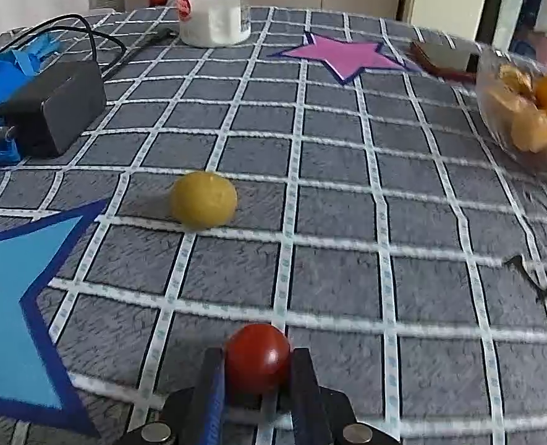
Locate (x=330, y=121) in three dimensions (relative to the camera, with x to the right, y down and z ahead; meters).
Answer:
(0.036, -0.064, 0.234)

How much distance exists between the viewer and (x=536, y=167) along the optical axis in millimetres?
210

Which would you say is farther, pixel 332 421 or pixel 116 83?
pixel 116 83

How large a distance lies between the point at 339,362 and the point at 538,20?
1.642 m

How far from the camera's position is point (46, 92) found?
0.189m

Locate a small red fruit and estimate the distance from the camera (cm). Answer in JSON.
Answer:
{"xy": [258, 356], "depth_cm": 11.1}

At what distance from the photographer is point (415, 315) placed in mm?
140

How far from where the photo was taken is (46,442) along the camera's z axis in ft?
0.319

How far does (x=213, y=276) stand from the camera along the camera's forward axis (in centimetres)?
15.0

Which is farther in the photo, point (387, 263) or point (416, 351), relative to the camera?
point (387, 263)

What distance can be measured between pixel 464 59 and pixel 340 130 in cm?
21.3

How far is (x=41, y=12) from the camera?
937 millimetres

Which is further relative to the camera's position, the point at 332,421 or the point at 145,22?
the point at 145,22

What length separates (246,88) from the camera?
0.264 m

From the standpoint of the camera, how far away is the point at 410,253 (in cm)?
16.2

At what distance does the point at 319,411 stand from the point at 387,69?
29.5 cm

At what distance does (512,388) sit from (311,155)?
153 millimetres

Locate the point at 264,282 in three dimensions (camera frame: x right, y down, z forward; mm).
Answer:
(-4, 24, 149)

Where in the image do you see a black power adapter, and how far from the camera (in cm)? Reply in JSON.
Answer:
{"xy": [57, 109], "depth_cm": 19.4}
